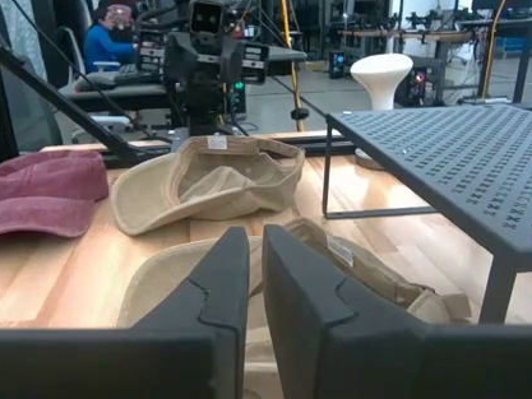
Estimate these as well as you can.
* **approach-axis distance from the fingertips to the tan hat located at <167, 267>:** 225 mm.
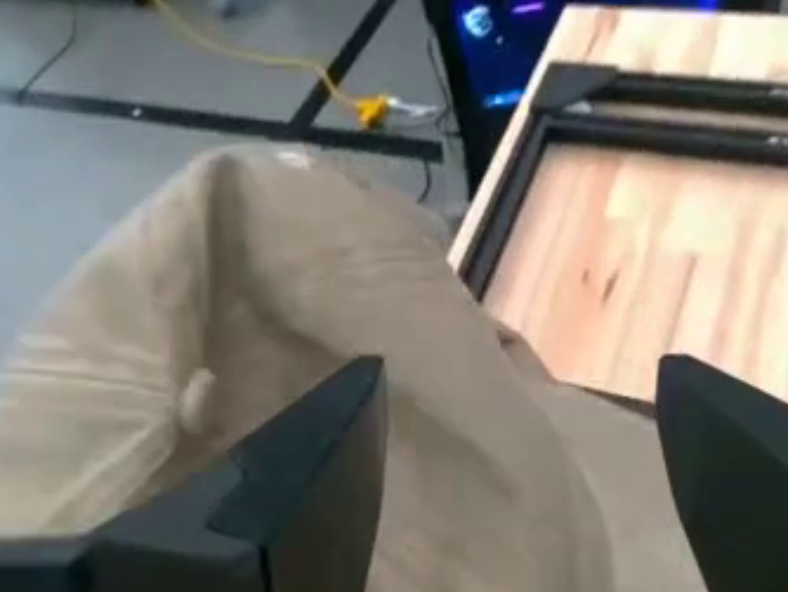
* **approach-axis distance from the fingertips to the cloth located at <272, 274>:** 80 mm.
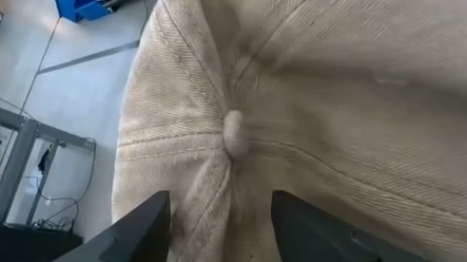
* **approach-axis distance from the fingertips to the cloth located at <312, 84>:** 35 mm.
